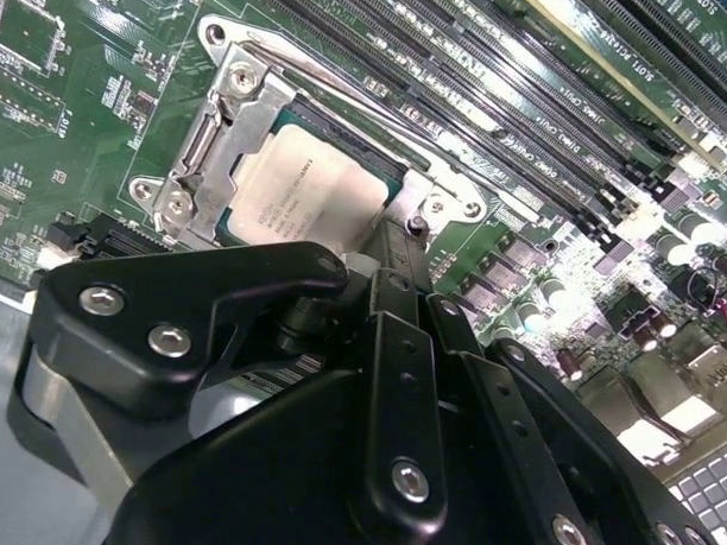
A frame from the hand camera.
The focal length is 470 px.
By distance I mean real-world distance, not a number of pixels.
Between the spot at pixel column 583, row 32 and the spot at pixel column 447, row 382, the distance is 4.1 in.
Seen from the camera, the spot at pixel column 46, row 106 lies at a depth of 5.7 in.
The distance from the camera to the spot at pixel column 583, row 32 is 5.2 in.
